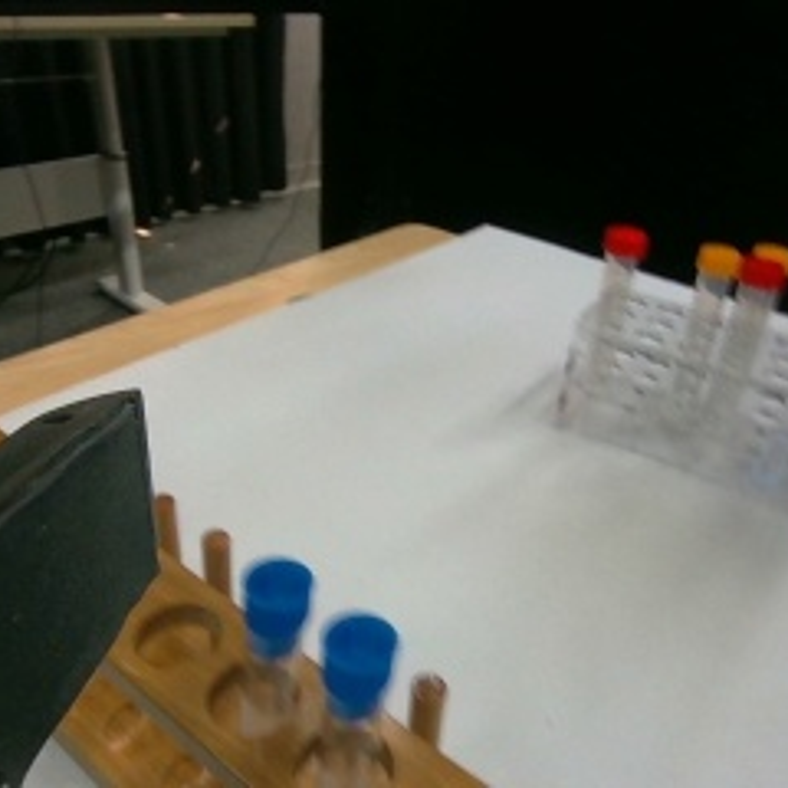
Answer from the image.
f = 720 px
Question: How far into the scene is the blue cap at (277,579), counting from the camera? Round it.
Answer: 16 cm.

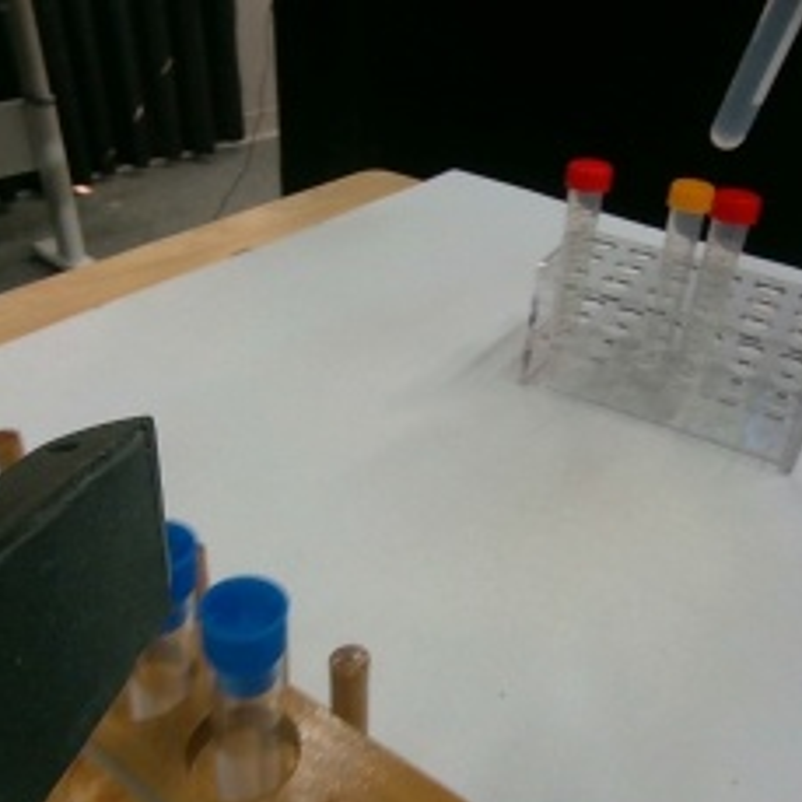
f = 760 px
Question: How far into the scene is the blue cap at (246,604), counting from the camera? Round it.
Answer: 14 cm.

